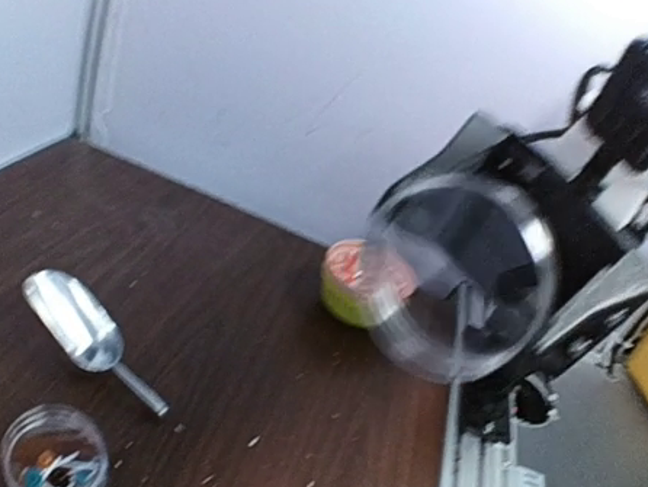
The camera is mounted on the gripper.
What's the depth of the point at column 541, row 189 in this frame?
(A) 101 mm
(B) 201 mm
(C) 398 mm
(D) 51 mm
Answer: (B)
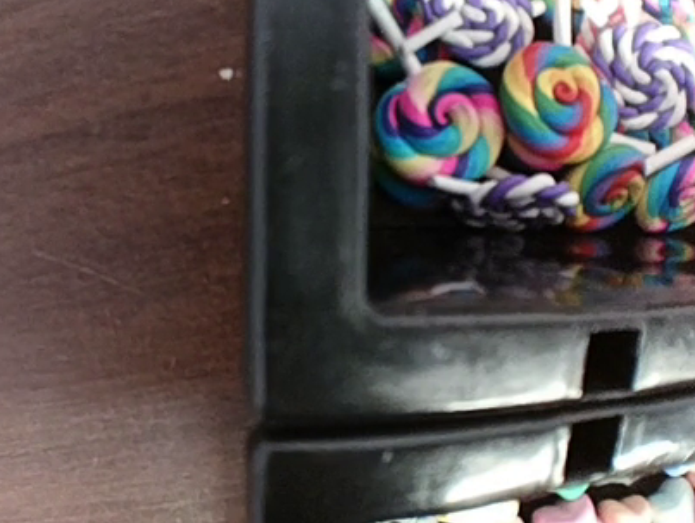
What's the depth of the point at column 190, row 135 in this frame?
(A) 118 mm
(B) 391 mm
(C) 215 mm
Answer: (A)
